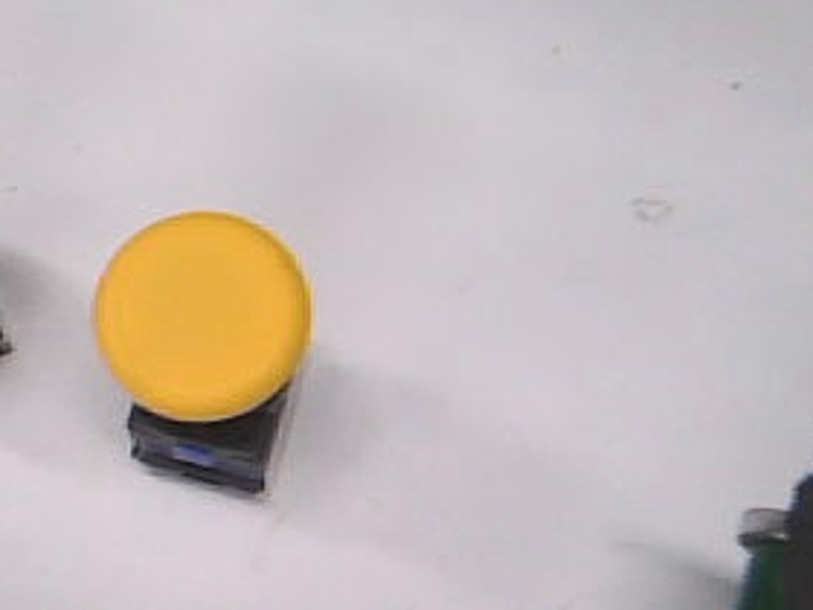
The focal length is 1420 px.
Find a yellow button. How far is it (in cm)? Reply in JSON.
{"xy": [198, 306], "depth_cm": 24.4}
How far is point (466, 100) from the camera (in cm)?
35.3
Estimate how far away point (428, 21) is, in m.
0.362
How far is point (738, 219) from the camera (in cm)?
33.8
